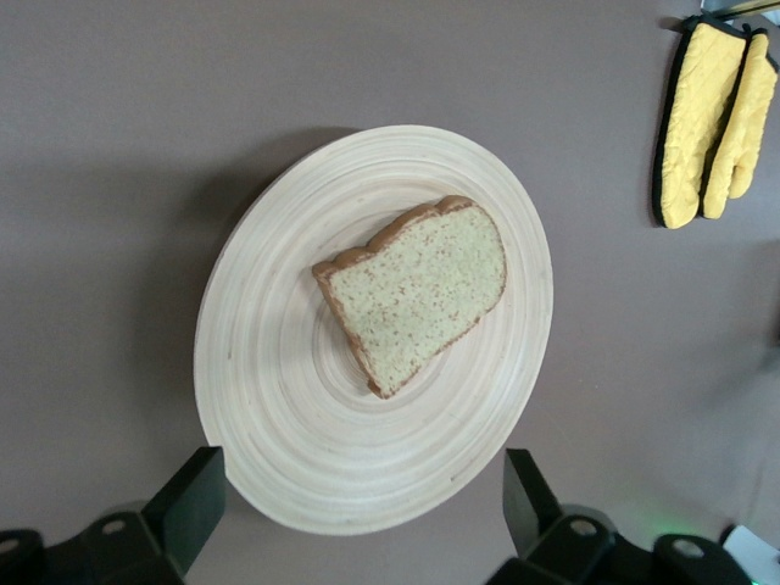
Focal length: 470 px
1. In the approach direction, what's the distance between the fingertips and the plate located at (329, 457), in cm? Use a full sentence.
In the gripper's forward direction, the gap from the tips to the plate located at (329, 457) measures 18 cm.
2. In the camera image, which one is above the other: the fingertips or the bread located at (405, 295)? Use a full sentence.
The bread located at (405, 295) appears above the fingertips in the camera image.
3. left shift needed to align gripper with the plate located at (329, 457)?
Yes
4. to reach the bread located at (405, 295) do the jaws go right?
Yes
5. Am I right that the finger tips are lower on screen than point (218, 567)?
No.
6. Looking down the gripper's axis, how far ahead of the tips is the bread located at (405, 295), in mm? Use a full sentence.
Along where the gripper points, the separation between its tips and the bread located at (405, 295) is 184 mm.
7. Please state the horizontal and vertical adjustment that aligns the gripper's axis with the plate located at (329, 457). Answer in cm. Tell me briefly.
It's 4 cm left and 7 cm down.
